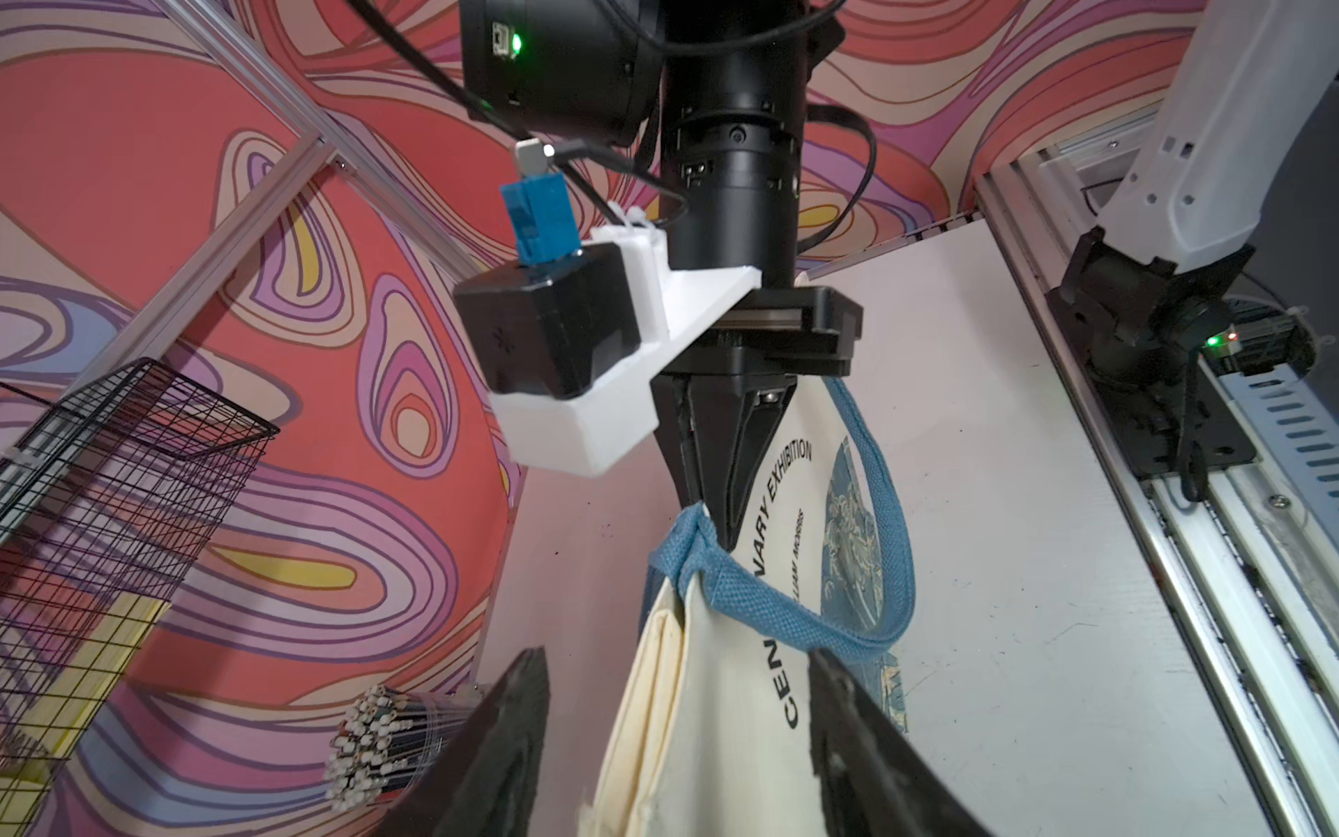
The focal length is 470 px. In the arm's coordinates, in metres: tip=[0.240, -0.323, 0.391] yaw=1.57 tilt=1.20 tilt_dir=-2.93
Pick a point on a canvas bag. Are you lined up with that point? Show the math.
Canvas bag: pixel (718, 602)
Going straight down, the gripper lands at: (917, 774)
Error right in the picture ≈ -0.011 m
Error up in the picture ≈ 0.030 m
Picture right, in the arm's axes = (cos(yaw), sin(yaw)) = (cos(1.57), sin(1.57)) = (0.001, 1.000)
Picture up, in the arm's axes = (-sin(yaw), cos(yaw)) = (-1.000, 0.001)
Move = error right × picture right + error up × picture up = -0.011 × (0.001, 1.000) + 0.030 × (-1.000, 0.001) = (-0.030, -0.011) m
Target = tip + move = (0.240, -0.323) + (-0.030, -0.011) = (0.210, -0.334) m
Distance to move = √((-0.030)² + (-0.011)²) = 0.032 m
Lined up (within 0.02 m)? 0.032 ≥ 0.02, so no
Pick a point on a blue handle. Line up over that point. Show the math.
Blue handle: pixel (690, 553)
Going straight down, the gripper lands at: (917, 774)
Error right in the picture ≈ -0.014 m
Error up in the picture ≈ 0.042 m
Picture right, in the arm's axes = (cos(yaw), sin(yaw)) = (cos(1.57), sin(1.57)) = (0.001, 1.000)
Picture up, in the arm's axes = (-sin(yaw), cos(yaw)) = (-1.000, 0.001)
Move = error right × picture right + error up × picture up = -0.014 × (0.001, 1.000) + 0.042 × (-1.000, 0.001) = (-0.042, -0.014) m
Target = tip + move = (0.240, -0.323) + (-0.042, -0.014) = (0.198, -0.337) m
Distance to move = √((-0.042)² + (-0.014)²) = 0.044 m
Lined up before the move (within 0.02 m)? 0.044 ≥ 0.02, so no
